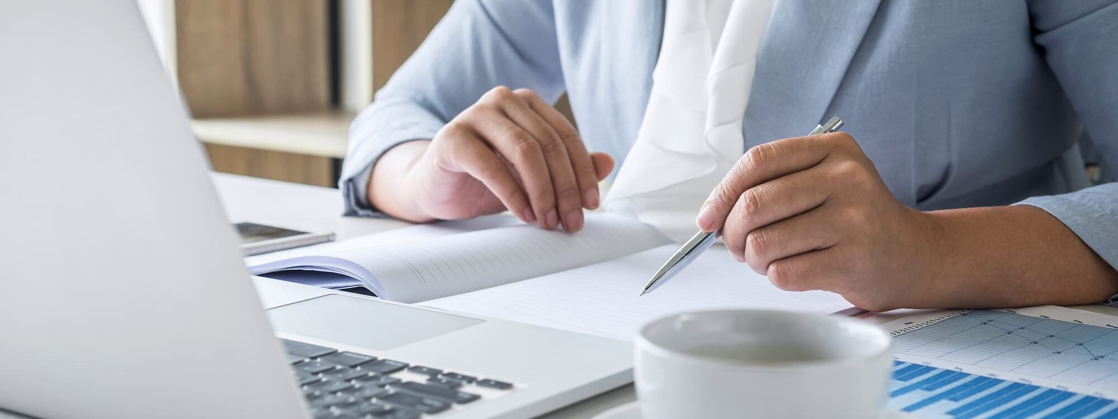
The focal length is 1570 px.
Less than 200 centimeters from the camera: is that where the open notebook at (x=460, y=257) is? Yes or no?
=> yes
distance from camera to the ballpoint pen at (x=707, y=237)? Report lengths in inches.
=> 30.7 inches
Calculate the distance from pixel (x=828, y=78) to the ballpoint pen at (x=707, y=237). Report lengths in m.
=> 0.214 meters
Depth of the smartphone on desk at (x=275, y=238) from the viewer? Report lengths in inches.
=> 37.5 inches
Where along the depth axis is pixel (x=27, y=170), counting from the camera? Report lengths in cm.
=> 55.0 centimeters
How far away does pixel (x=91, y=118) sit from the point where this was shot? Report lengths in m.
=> 0.533 meters
